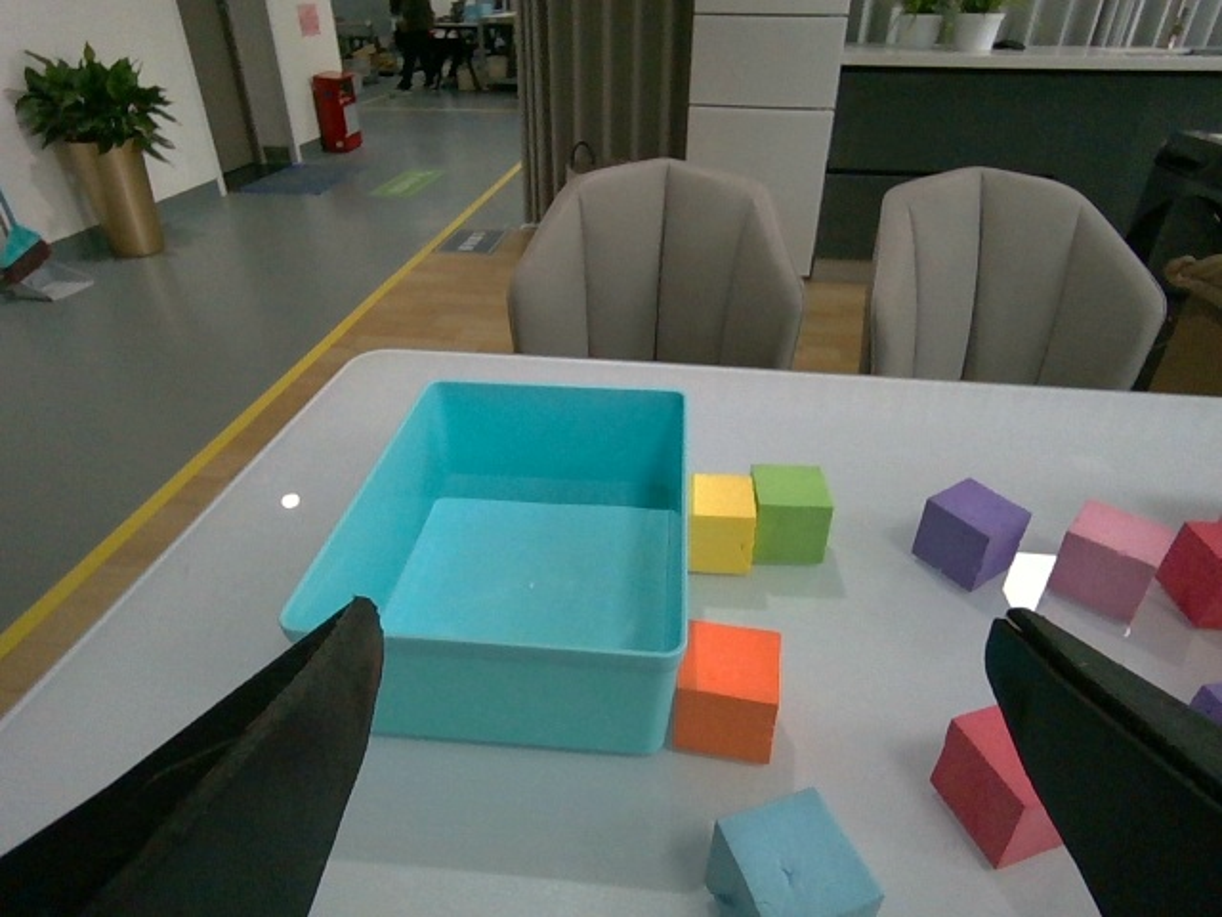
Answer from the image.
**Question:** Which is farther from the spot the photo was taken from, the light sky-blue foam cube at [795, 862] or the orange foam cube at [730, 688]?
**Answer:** The orange foam cube

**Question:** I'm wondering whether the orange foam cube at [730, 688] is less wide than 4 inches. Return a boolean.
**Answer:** True

